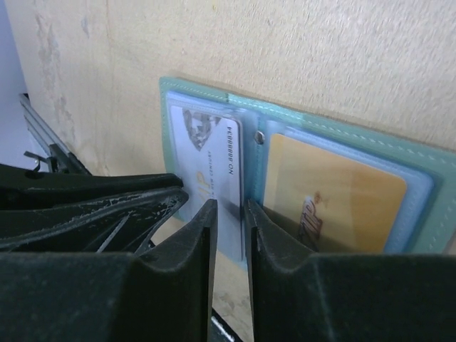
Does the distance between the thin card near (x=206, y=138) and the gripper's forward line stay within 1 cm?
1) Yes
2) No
2
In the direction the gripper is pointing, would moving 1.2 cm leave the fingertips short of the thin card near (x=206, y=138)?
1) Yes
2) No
1
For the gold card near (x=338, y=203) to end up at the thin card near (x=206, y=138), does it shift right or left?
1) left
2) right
1
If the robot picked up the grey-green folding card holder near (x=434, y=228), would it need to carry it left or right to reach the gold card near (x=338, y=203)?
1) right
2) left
2
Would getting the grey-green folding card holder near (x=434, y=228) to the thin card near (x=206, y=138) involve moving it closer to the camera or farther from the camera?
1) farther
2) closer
1
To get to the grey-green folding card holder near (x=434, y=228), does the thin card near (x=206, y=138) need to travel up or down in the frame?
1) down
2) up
1
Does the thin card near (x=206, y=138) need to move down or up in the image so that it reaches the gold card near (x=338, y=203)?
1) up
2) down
2
